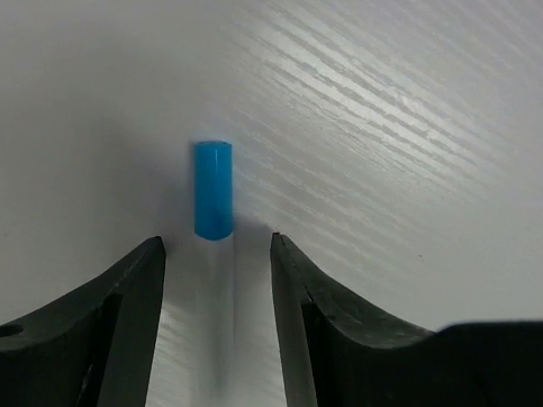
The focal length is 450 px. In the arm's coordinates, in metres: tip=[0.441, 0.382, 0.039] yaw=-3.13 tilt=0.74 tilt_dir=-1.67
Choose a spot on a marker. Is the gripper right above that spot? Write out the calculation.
Marker: pixel (213, 189)
Where the gripper would land: (217, 243)
Gap right in the image: about -0.002 m
Gap up in the image: about 0.019 m
Image right, in the arm's axes = (cos(yaw), sin(yaw)) = (cos(-3.13), sin(-3.13)) = (-1.000, -0.012)
Image up, in the arm's axes = (-sin(yaw), cos(yaw)) = (0.012, -1.000)
Move = gap right * image right + gap up * image up = -0.002 * (-1.000, -0.012) + 0.019 * (0.012, -1.000) = (0.002, -0.019) m
Goal = tip + move = (0.441, 0.382) + (0.002, -0.019) = (0.443, 0.363) m
Length of the move = sqrt(0.002^2 + (-0.019)^2) = 0.019 m
Lined up (within 0.02 m)? 0.019 < 0.02, so yes
